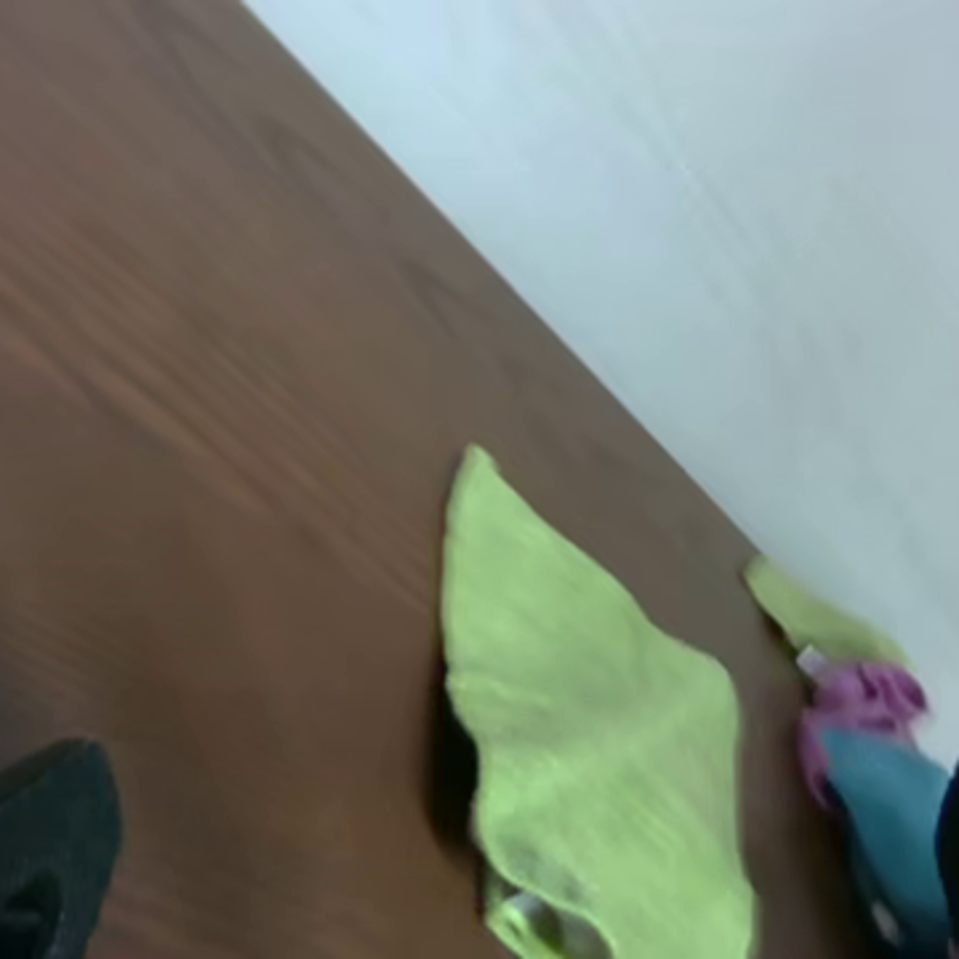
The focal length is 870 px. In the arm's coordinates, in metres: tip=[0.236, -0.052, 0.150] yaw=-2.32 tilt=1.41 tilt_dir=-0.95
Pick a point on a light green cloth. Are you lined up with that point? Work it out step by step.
Light green cloth: at (595, 704)
Where the gripper would land if lowered straight down: left of the image
Error right in the image ≈ 0.259 m
Error up in the image ≈ 0.219 m
Image right, in the arm's axes = (cos(yaw), sin(yaw)) = (cos(-2.32), sin(-2.32)) = (-0.681, -0.732)
Image up, in the arm's axes = (-sin(yaw), cos(yaw)) = (0.732, -0.681)
Move = error right × image right + error up × image up = 0.259 × (-0.681, -0.732) + 0.219 × (0.732, -0.681) = (-0.016, -0.339) m
New position = tip + move = (0.236, -0.052) + (-0.016, -0.339) = (0.220, -0.391) m
Distance to move = √((-0.016)² + (-0.339)²) = 0.339 m
Lined up (within 0.02 m)? 0.339 ≥ 0.02, so no
